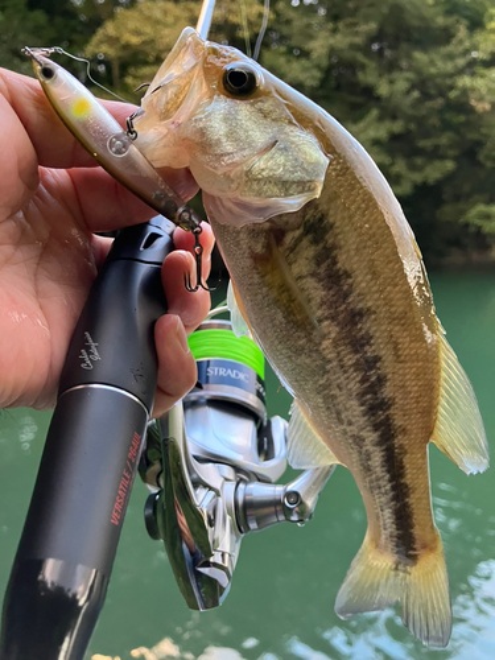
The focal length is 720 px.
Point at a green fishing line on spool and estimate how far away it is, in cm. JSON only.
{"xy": [227, 349], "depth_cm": 44.0}
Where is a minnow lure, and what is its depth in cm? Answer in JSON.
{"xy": [107, 140], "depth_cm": 23.2}
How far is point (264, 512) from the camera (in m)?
0.346
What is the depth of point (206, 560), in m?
0.317
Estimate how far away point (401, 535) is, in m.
0.297
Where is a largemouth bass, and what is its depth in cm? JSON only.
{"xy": [326, 309], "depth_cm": 25.6}
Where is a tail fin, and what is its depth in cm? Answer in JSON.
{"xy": [403, 589], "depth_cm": 30.1}
